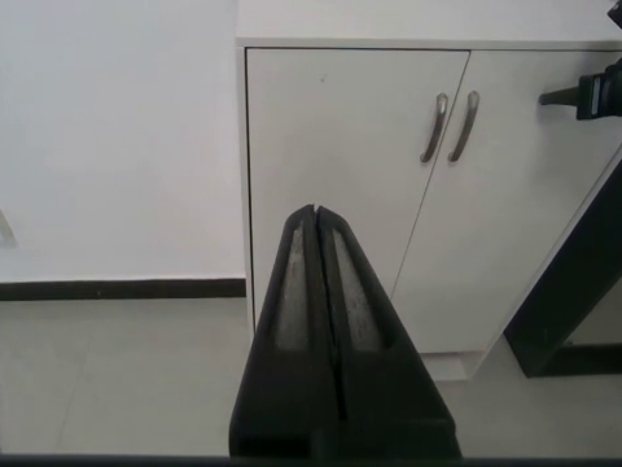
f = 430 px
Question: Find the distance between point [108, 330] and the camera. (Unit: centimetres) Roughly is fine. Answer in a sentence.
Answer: The range from the camera to point [108, 330] is 117 cm.

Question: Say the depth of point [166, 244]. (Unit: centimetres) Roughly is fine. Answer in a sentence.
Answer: Seen from the camera, point [166, 244] lies at a depth of 113 cm.

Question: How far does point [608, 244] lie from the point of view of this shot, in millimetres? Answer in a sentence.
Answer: From the lens, point [608, 244] is about 896 mm away.

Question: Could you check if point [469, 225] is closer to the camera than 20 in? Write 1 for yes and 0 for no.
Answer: 0

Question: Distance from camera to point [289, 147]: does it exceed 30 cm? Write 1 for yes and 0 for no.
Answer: 1

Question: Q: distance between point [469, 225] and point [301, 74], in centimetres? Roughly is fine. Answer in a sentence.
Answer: The distance from point [469, 225] to point [301, 74] is 41 cm.

